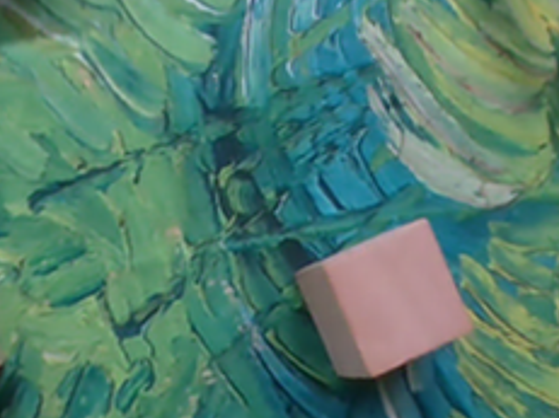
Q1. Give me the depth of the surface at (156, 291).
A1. 28.1 centimeters

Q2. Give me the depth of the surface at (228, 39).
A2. 29.3 centimeters

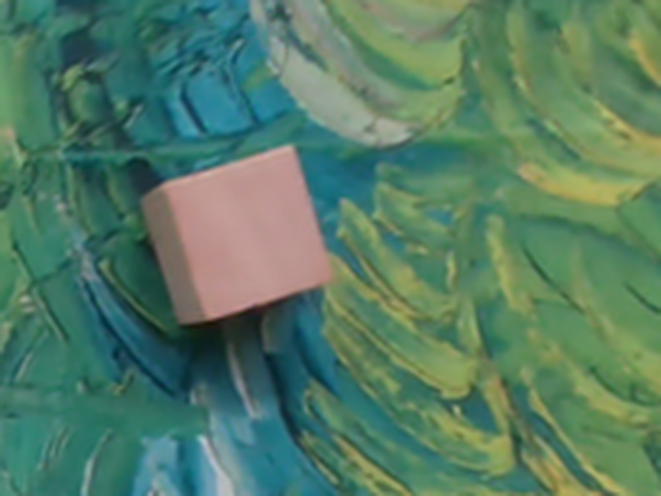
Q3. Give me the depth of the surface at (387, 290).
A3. 34.4 centimeters

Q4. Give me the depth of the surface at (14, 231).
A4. 32.1 centimeters

